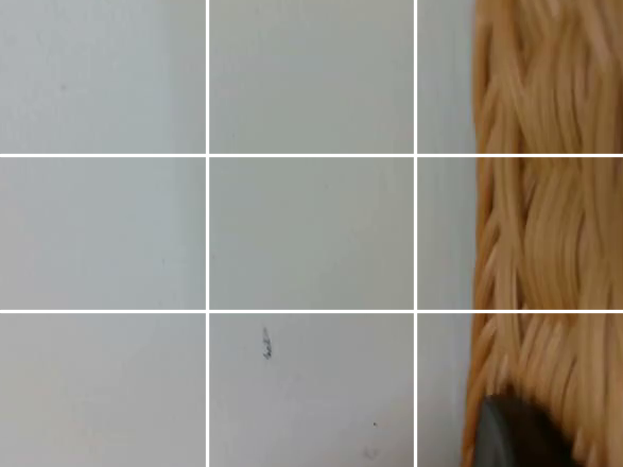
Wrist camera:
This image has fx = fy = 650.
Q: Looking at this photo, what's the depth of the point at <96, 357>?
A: 13.2 cm.
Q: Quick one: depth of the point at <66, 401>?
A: 13.0 cm.
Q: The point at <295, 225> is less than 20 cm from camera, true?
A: Yes.
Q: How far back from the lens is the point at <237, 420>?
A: 14.3 cm.
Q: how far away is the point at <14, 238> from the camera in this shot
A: 12.6 cm.
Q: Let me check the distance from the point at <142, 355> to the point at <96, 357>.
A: 0.9 cm.
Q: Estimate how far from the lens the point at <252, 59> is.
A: 14.1 cm.
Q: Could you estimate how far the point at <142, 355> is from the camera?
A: 13.5 cm.
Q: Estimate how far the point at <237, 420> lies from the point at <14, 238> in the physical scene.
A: 6.0 cm.
